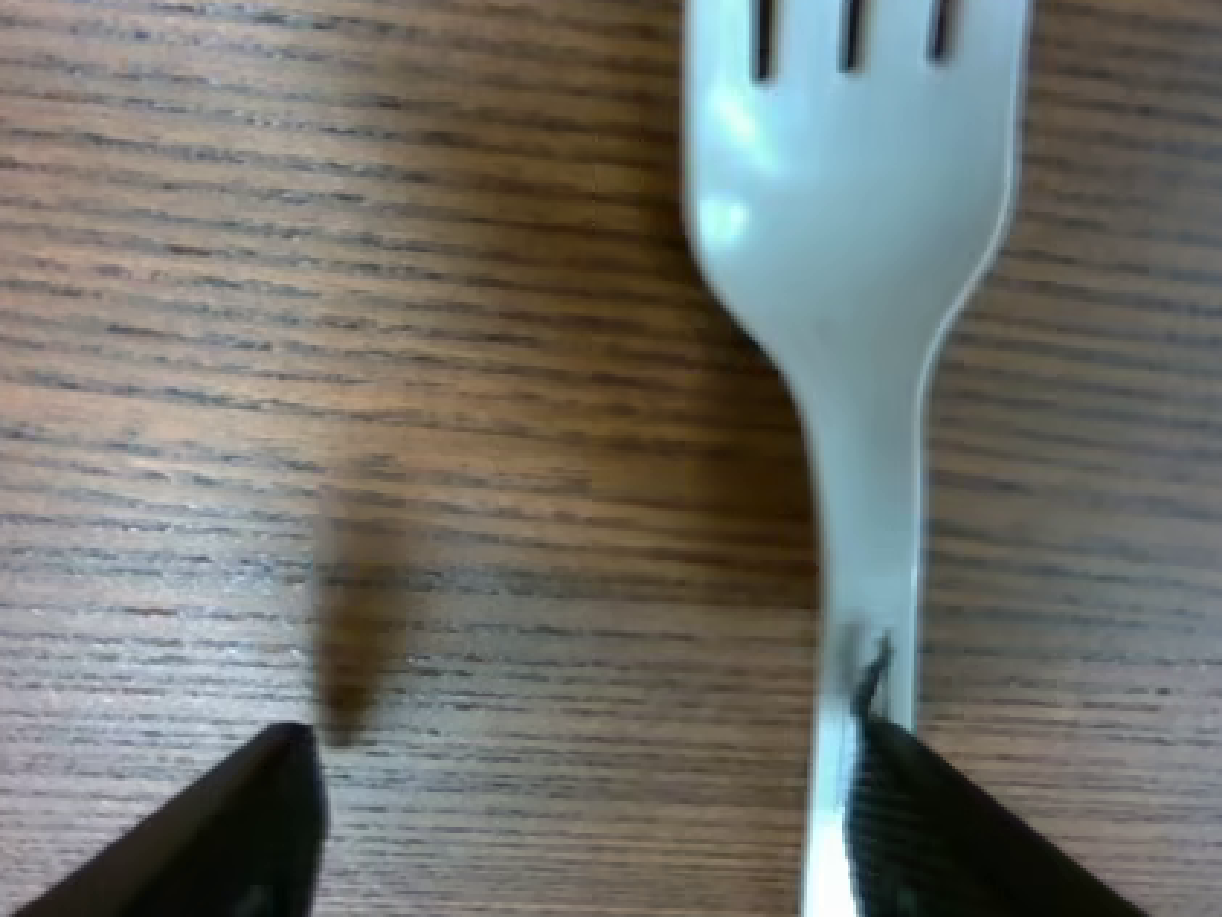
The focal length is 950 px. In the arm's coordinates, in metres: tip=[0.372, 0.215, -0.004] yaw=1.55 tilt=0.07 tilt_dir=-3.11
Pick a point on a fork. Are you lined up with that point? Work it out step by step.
Fork: pixel (854, 50)
Going straight down, the gripper lands at: (587, 717)
Error right in the picture ≈ 0.021 m
Error up in the picture ≈ 0.067 m
Picture right, in the arm's axes = (cos(yaw), sin(yaw)) = (cos(1.55), sin(1.55)) = (0.021, 1.000)
Picture up, in the arm's axes = (-sin(yaw), cos(yaw)) = (-1.000, 0.021)
Move = error right × picture right + error up × picture up = 0.021 × (0.021, 1.000) + 0.067 × (-1.000, 0.021) = (-0.067, 0.022) m
New position = tip + move = (0.372, 0.215) + (-0.067, 0.022) = (0.305, 0.237) m
Distance to move = √((-0.067)² + 0.022²) = 0.071 m
Lined up (within 0.02 m)? 0.071 ≥ 0.02, so no
